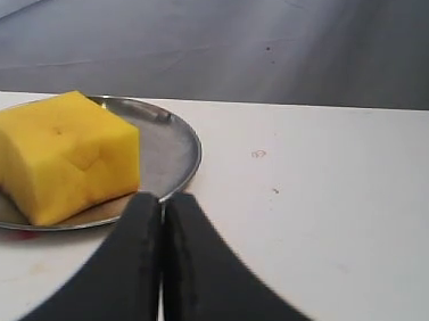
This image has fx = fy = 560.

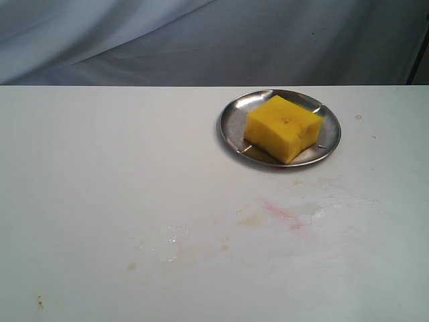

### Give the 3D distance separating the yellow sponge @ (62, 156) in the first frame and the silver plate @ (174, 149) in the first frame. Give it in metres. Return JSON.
{"estimate_m": 0.149}

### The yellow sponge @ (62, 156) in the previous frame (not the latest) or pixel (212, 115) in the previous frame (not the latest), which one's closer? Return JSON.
{"estimate": "yellow sponge @ (62, 156) in the previous frame (not the latest)"}

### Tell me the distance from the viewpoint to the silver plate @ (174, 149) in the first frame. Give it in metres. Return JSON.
{"estimate_m": 0.578}

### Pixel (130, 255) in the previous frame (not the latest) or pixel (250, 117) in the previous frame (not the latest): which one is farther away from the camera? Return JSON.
{"estimate": "pixel (250, 117) in the previous frame (not the latest)"}

